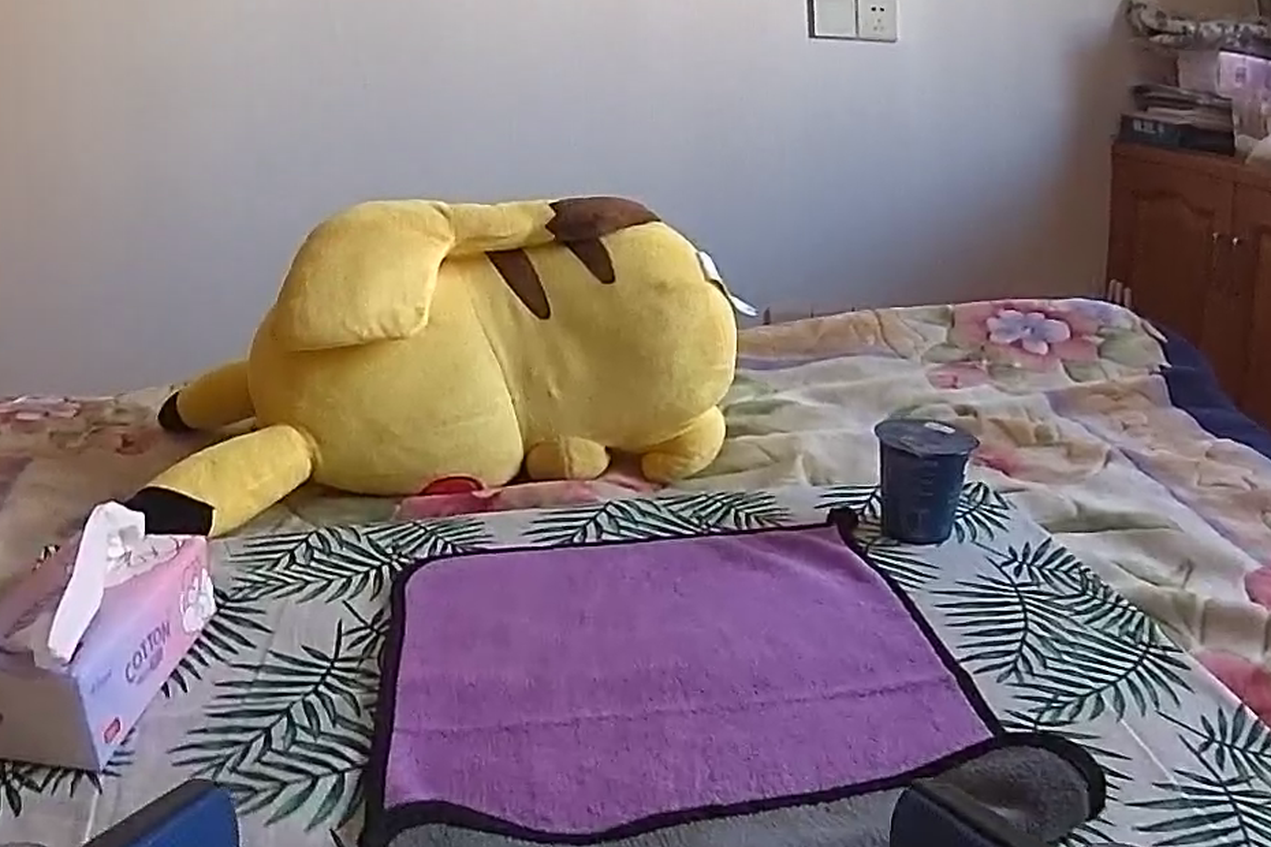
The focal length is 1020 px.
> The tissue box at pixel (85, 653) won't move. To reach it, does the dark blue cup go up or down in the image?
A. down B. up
A
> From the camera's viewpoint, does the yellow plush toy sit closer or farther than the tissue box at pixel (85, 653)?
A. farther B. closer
A
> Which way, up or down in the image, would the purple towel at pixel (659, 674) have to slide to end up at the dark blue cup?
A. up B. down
A
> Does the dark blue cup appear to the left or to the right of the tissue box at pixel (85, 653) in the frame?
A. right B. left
A
